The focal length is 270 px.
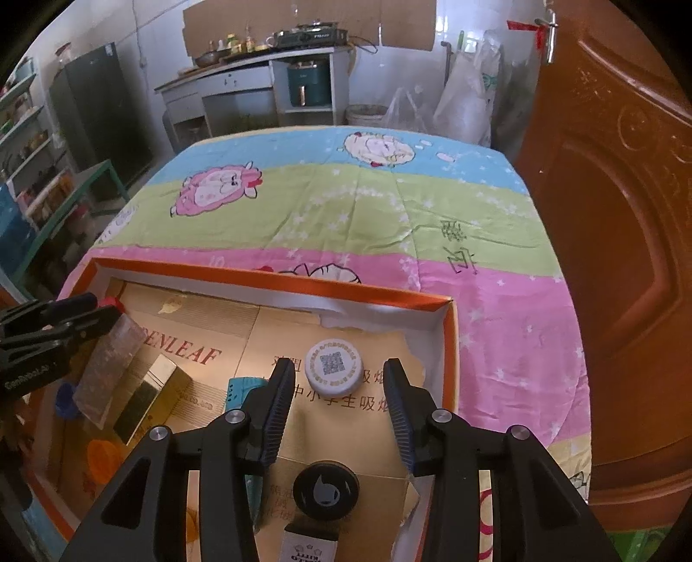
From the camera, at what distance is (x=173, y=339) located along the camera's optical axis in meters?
0.15

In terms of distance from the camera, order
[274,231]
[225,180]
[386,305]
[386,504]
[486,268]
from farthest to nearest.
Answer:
1. [225,180]
2. [274,231]
3. [486,268]
4. [386,305]
5. [386,504]

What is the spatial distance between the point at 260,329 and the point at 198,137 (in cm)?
195.0

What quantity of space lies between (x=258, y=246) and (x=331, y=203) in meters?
0.07

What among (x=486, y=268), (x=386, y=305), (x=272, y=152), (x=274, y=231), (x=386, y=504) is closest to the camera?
(x=386, y=504)

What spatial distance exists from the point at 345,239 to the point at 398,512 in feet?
0.59

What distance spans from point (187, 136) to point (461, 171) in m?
1.95

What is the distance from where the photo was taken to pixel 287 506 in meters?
0.10

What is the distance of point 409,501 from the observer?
0.311 feet

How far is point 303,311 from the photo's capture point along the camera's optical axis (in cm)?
15.9

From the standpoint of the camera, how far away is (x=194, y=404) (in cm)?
12.7

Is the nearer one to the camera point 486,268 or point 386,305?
point 386,305

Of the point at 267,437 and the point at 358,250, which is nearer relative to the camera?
the point at 267,437

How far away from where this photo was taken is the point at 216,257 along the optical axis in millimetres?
197

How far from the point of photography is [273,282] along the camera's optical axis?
0.14m

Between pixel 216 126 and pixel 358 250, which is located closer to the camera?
pixel 358 250

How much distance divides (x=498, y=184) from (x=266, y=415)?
0.32 metres

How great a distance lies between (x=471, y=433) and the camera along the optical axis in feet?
0.22

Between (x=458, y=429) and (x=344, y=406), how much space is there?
68 millimetres

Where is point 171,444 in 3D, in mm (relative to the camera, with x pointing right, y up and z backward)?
(-52, -46, -61)

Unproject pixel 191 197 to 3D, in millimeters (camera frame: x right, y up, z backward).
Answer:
(-173, 114, -259)

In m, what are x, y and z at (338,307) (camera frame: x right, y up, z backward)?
(-0.002, -0.006, -0.147)

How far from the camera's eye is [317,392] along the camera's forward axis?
131 millimetres
